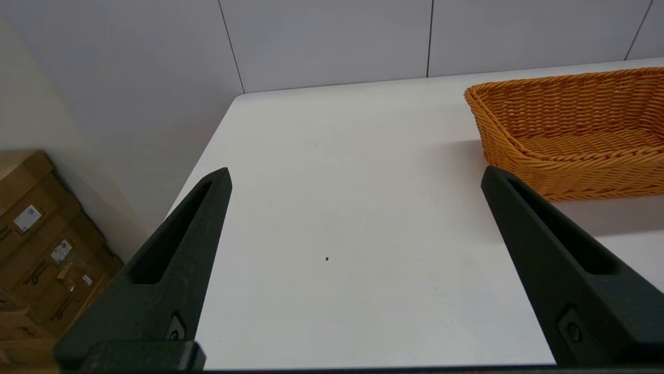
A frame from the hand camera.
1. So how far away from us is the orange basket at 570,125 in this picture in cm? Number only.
48.1
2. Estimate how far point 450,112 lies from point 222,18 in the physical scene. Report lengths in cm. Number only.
45.8
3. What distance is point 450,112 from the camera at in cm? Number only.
58.7
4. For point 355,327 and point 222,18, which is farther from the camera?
point 222,18
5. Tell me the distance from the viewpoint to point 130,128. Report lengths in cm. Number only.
77.9
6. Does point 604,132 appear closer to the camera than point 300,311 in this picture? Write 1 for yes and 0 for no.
0
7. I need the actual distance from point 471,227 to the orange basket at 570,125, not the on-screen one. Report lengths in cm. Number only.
24.9
